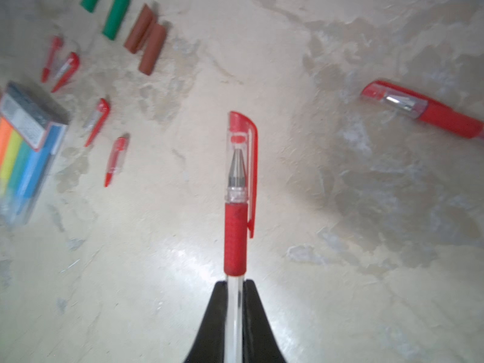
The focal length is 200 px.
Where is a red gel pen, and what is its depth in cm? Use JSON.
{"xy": [119, 146], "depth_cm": 20.5}
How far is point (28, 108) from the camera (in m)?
0.233
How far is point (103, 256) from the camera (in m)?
0.220
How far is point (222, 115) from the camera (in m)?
0.179
